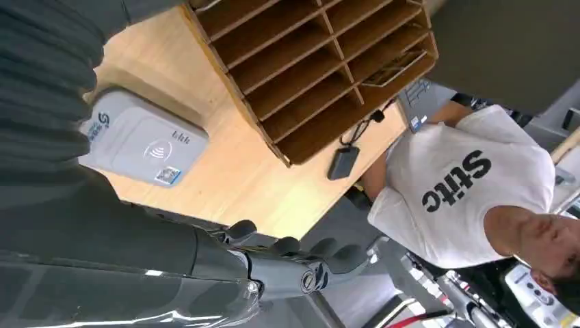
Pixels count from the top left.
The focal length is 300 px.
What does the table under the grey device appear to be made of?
The table looks like it is made of light-coloured wood or a wood-look laminate.
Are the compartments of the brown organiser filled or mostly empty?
The compartments look mostly empty.
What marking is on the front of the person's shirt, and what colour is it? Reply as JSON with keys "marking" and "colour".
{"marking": "large lettering that looks like 'Stitc'", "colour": "black"}
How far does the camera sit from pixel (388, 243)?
350.4 cm
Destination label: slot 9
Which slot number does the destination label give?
The destination label gives slot 9.
